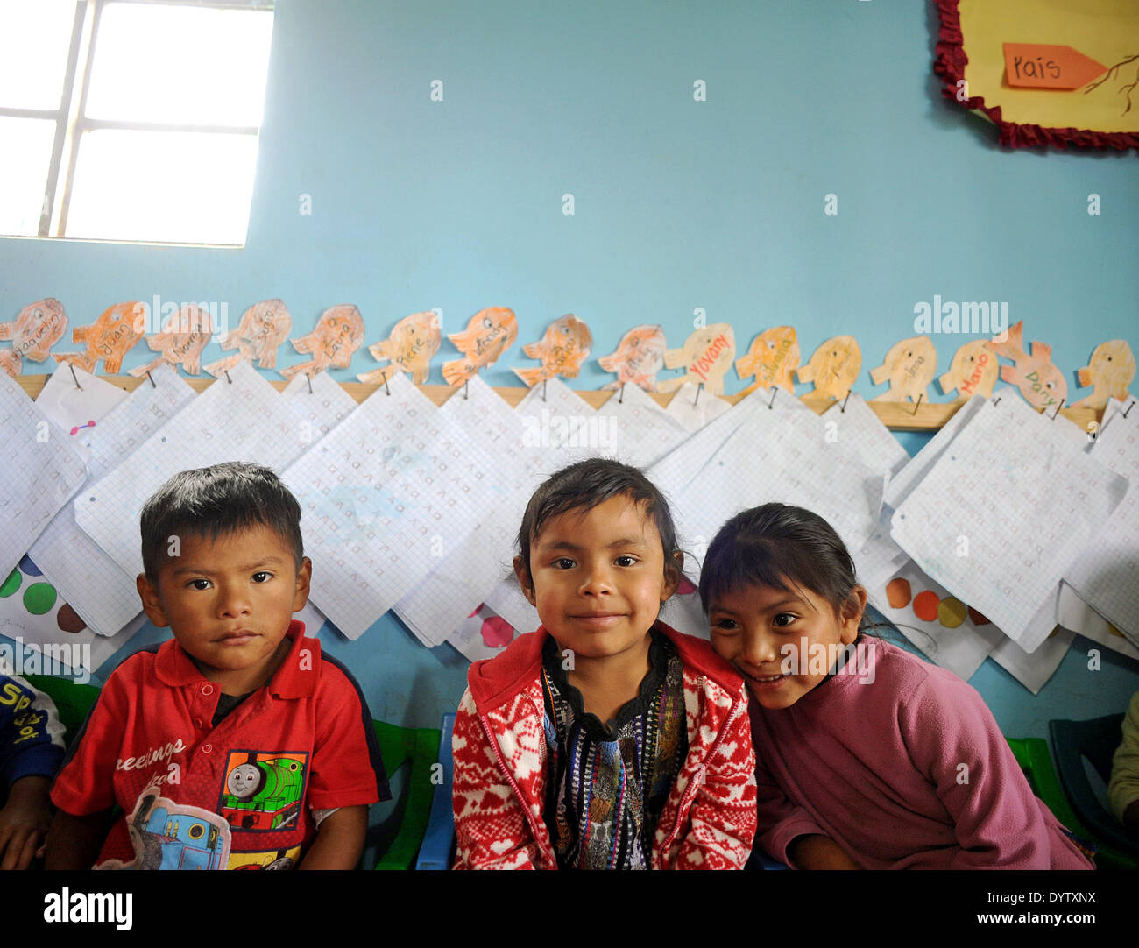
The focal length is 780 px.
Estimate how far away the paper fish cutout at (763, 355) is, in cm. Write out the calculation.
Endpoints: (767, 329), (767, 391)
Physical size: about 10.5 cm
Apparent size = 391 - 329 = 62 px
Distance from the camera = focal length * physical size / apparent size = 780 * 10.5 / 62 = 132.1 cm
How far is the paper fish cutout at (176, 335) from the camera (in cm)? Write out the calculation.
Endpoints: (129, 374), (207, 311)
Physical size: about 16.5 cm
Apparent size = sqrt((207 - 129)^2 + (374 - 311)^2) = 100 px
Distance from the camera = focal length * physical size / apparent size = 780 * 16.5 / 100 = 128.7 cm
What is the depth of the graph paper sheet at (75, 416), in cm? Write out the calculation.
Endpoints: (128, 393), (86, 465)
Physical size: about 13.6 cm
Apparent size = sqrt((128 - 86)^2 + (465 - 393)^2) = 83 px
Distance from the camera = focal length * physical size / apparent size = 780 * 13.6 / 83 = 127.8 cm
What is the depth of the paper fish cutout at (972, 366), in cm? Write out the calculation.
Endpoints: (938, 379), (997, 379)
Physical size: about 10.0 cm
Apparent size = 997 - 938 = 59 px
Distance from the camera = focal length * physical size / apparent size = 780 * 10.0 / 59 = 132.2 cm
